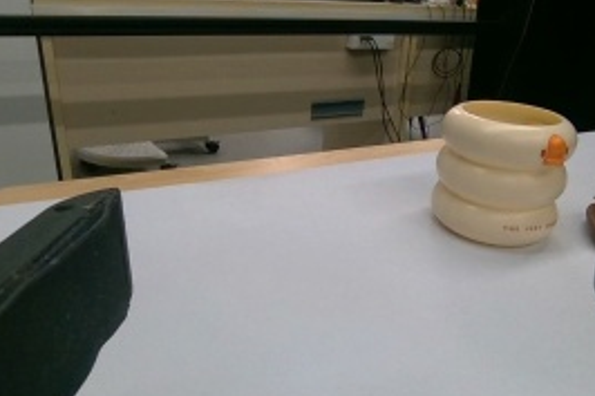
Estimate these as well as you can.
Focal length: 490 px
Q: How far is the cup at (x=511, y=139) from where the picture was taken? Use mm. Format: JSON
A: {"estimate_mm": 347}
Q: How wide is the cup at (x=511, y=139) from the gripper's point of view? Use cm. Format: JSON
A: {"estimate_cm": 9.6}
